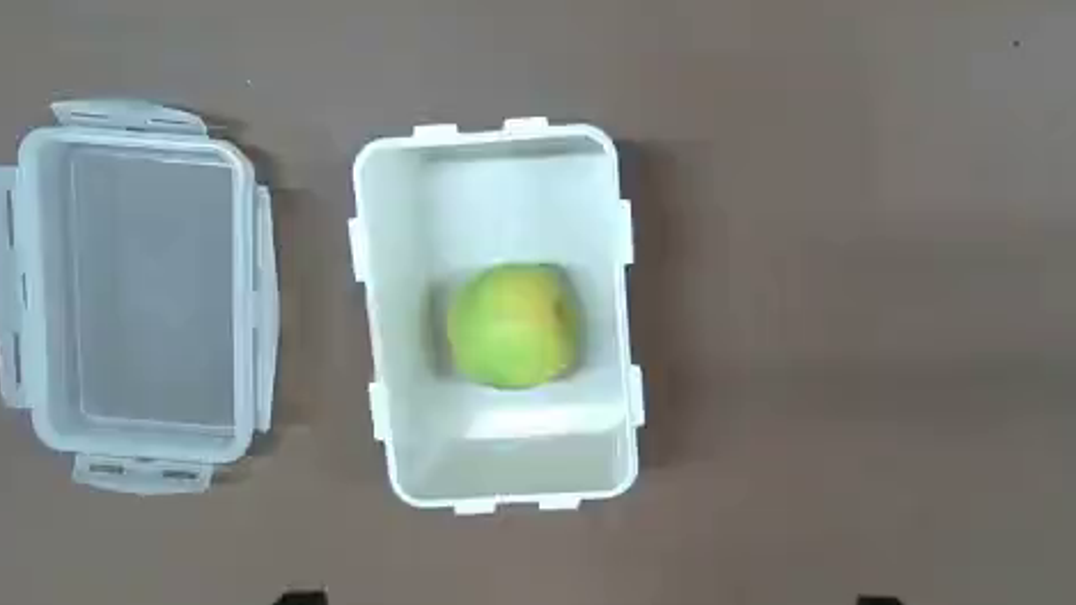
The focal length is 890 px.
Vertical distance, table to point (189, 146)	2.1 centimetres
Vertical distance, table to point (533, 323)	5.8 centimetres
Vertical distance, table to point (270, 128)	0.0 centimetres
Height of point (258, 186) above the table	2.5 centimetres
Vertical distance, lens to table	60.8 centimetres
